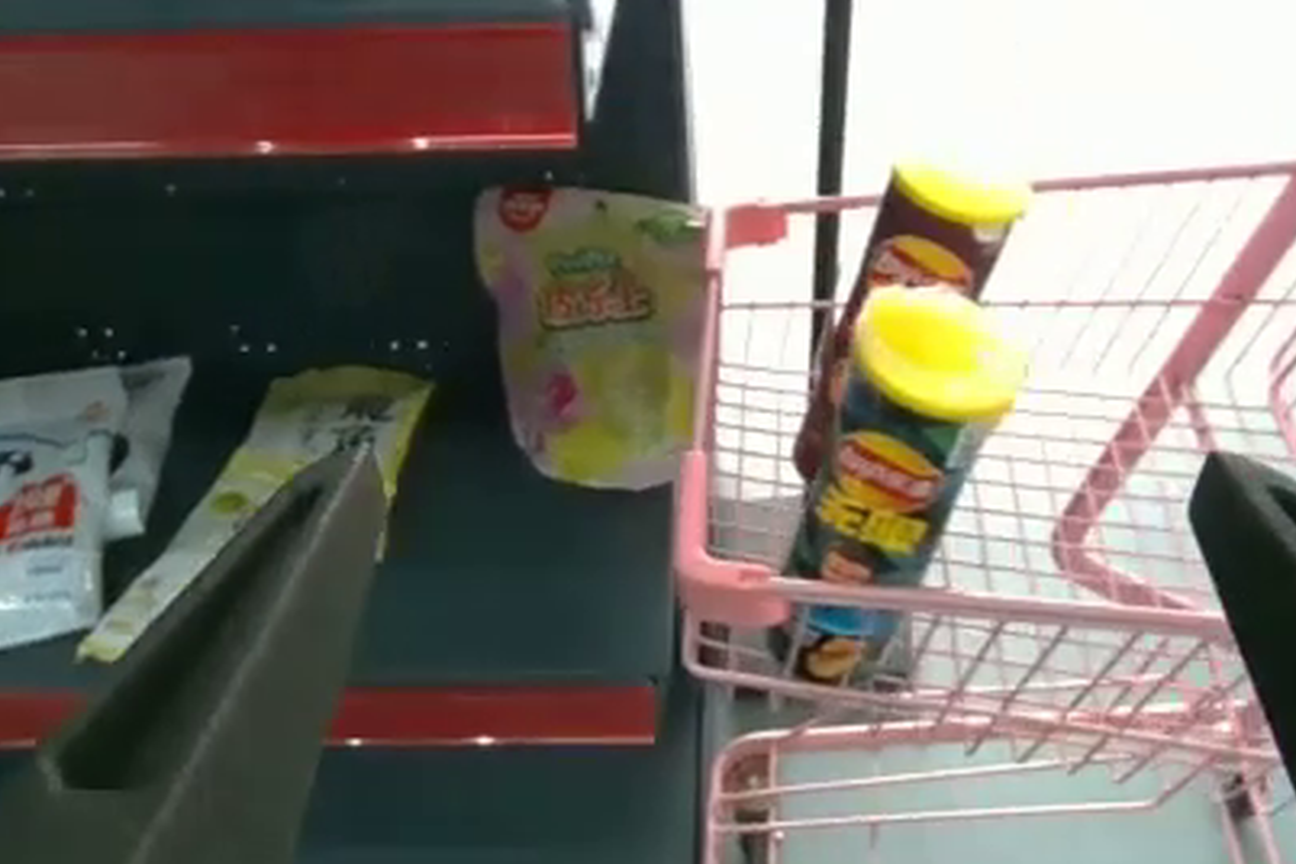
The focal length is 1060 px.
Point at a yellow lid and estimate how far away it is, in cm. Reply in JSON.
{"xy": [939, 359], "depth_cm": 40.3}
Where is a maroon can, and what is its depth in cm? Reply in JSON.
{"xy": [946, 211], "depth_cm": 49.8}
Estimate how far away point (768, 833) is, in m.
1.073
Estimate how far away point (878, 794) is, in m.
1.175
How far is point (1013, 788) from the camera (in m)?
1.185
